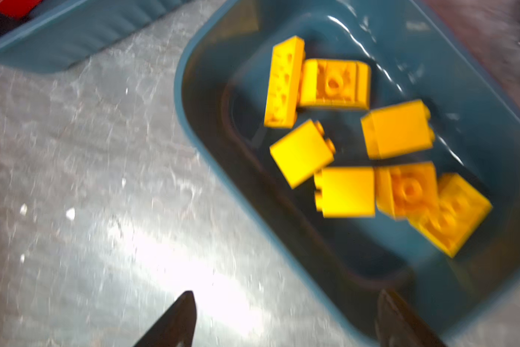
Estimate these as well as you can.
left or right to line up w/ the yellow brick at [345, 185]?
Should be right.
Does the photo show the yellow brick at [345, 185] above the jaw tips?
Yes.
